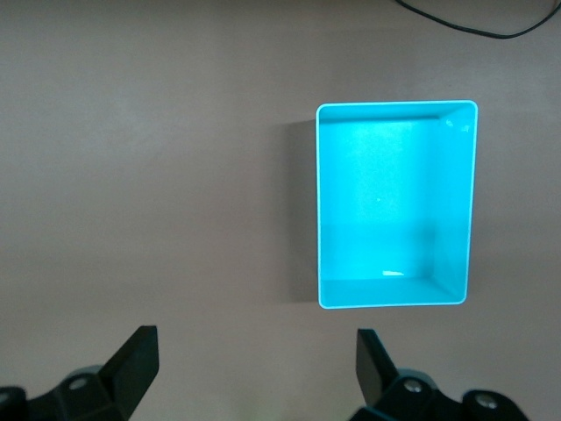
Let me know the depth of the surface at (281, 139).
1. 46 in 2. 24 in

2

How far into the scene is the surface at (70, 233), counting from the camera?
1. 25 in 2. 48 in 3. 92 in 4. 13 in

1

I'd like the distance from the camera to the surface at (450, 396).
1. 50 in 2. 93 in 3. 27 in

3

In this image, which is closer: the surface at (151, 24) or the surface at (173, 338)?
1. the surface at (173, 338) 2. the surface at (151, 24)

2

Can you tell how far the surface at (179, 175) is from the camera?
1. 17 in 2. 24 in

2

Find the distance between the surface at (281, 139) and the surface at (173, 338).
1. 8 in 2. 17 in

2

How far does the surface at (179, 175) sit from the surface at (70, 233)?
1. 9 in 2. 6 in

1

